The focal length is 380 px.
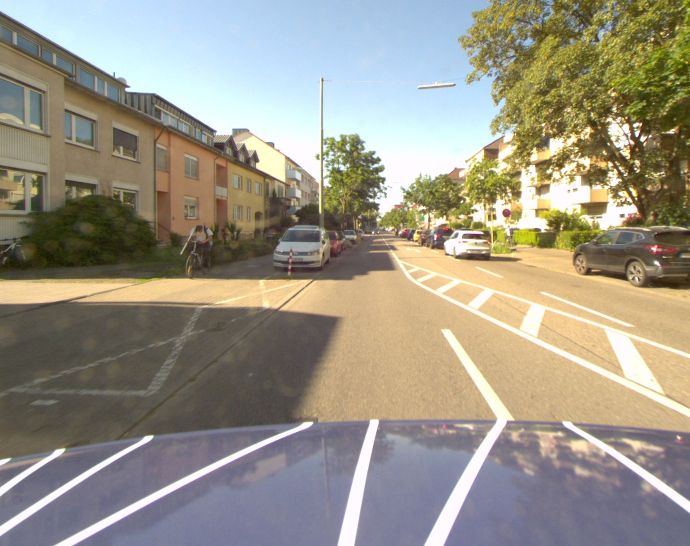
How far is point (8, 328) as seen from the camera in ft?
22.4

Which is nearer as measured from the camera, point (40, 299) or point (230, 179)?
point (40, 299)

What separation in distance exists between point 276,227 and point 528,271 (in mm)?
35572

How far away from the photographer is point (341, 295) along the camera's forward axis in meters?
9.66

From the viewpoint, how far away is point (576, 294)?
30.7 ft

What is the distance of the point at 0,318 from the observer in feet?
24.2

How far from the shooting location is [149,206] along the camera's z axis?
76.1ft

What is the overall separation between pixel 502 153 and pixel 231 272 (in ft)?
169

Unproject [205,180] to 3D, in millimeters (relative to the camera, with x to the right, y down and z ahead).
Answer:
(-10770, -7355, 29931)

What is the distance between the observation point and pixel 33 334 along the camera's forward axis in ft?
21.0

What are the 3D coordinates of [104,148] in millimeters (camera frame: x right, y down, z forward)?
(-11844, -6271, 19275)

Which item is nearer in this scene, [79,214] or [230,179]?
[79,214]

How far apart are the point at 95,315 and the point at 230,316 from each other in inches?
95.7

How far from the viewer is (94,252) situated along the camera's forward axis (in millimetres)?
14762

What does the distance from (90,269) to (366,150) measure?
21981 millimetres

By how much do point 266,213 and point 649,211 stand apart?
38.6 metres

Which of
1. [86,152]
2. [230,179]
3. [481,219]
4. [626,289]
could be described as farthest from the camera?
[481,219]

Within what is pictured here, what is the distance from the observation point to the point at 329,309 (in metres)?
8.14

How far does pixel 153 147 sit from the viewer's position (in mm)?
23272

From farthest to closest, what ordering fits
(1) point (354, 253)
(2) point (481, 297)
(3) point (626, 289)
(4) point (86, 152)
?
(1) point (354, 253), (4) point (86, 152), (3) point (626, 289), (2) point (481, 297)

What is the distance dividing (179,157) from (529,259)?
23216 millimetres

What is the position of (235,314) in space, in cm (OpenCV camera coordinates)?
(-210, 79, 780)

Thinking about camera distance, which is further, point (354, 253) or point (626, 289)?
point (354, 253)
